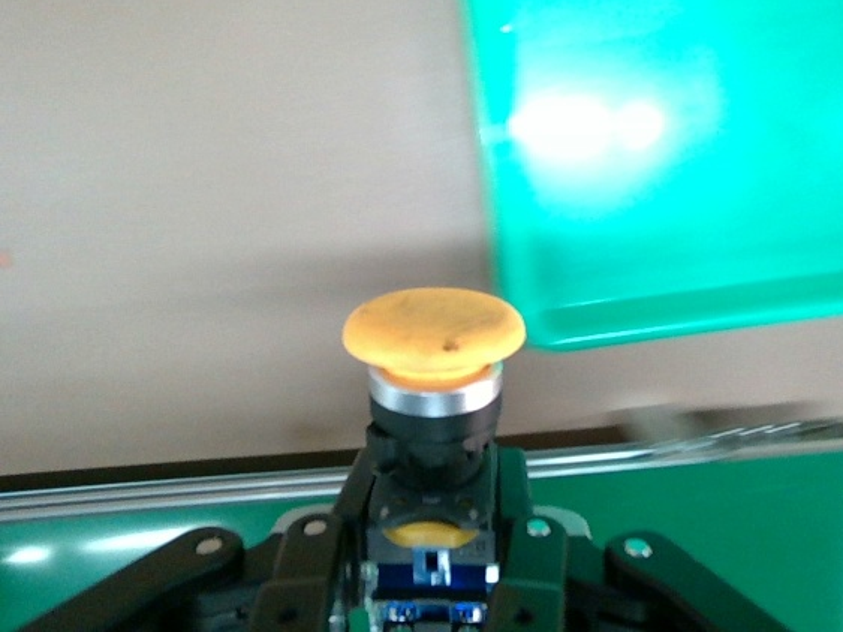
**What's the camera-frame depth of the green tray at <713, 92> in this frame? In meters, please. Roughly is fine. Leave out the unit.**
0.33

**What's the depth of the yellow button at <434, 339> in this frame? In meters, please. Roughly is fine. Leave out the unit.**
0.12

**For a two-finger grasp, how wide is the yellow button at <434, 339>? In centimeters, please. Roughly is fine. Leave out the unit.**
4

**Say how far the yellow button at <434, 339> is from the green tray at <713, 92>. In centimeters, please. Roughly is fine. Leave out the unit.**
27

